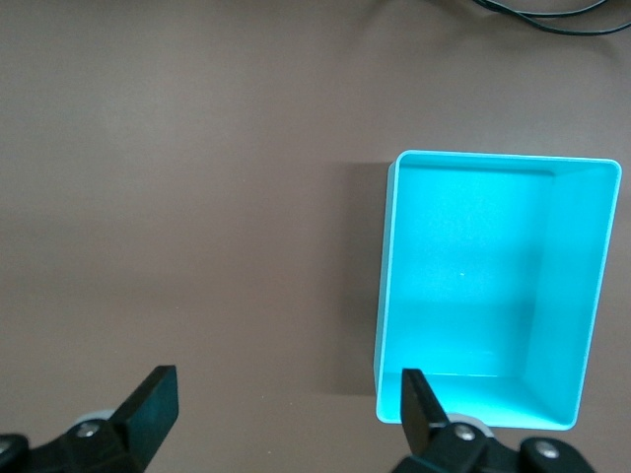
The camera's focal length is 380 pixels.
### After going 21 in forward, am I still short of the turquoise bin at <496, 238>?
nope

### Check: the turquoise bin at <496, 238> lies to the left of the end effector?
nope

